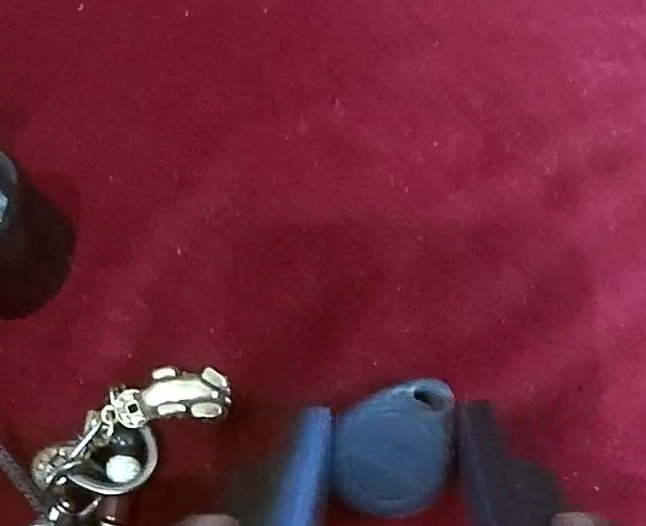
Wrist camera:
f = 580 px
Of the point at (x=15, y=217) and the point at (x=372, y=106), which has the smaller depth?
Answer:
The point at (x=15, y=217)
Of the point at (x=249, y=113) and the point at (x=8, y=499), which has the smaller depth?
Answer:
The point at (x=8, y=499)
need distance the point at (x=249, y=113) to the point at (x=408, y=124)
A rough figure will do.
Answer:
2 in
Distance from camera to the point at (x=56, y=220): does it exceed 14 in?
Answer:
No
